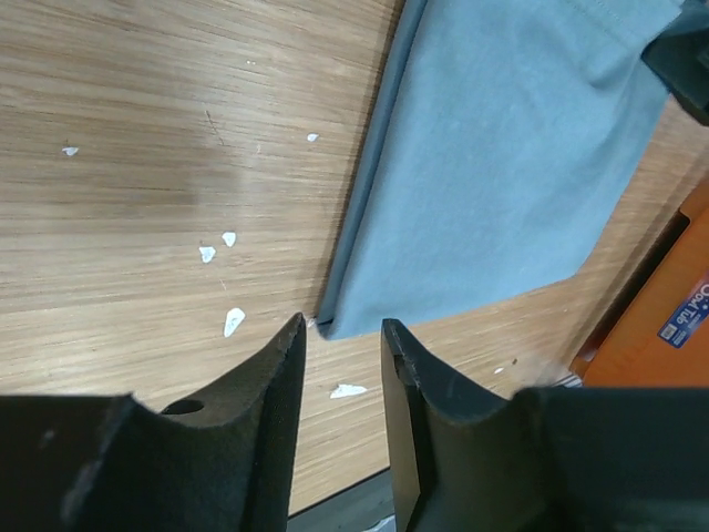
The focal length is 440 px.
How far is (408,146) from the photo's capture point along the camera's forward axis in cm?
18.2

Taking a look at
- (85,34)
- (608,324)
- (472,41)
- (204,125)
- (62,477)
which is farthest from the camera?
(608,324)

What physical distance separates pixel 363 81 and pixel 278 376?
0.126m

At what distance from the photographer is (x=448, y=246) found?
233 millimetres

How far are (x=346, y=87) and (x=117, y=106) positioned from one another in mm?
81

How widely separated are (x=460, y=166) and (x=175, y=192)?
12.6 centimetres

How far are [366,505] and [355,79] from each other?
41.9cm

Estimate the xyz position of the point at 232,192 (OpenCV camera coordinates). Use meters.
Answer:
(-0.046, -0.029, 0.163)

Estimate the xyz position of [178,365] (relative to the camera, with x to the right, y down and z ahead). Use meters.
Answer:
(-0.079, 0.044, 0.195)

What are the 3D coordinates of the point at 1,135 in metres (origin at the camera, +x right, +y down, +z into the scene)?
(-0.094, -0.035, 0.114)

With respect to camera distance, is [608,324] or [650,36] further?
[608,324]

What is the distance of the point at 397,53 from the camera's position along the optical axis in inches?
6.48

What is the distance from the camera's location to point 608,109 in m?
0.246

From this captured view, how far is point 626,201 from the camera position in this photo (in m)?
0.409

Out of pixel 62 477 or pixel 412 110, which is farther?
pixel 412 110

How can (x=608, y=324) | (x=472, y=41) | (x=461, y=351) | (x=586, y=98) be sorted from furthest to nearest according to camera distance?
(x=608, y=324) → (x=461, y=351) → (x=586, y=98) → (x=472, y=41)

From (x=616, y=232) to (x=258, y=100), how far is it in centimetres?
41.8

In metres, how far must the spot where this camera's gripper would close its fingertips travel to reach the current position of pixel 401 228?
0.073

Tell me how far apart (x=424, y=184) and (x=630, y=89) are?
0.162 metres

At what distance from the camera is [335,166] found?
7.27 inches

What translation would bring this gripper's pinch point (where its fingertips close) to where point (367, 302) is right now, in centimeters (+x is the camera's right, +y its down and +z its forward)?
(0.9, -0.1, 7.4)

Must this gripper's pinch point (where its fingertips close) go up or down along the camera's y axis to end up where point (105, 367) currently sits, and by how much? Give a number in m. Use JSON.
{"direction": "down", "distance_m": 0.021}

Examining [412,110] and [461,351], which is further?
[461,351]

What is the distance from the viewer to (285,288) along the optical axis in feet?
0.681

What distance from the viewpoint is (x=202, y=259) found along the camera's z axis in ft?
0.563

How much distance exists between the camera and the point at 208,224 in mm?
165

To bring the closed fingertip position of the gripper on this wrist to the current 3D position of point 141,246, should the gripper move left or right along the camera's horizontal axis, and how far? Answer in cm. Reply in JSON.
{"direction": "left", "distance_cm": 7.3}
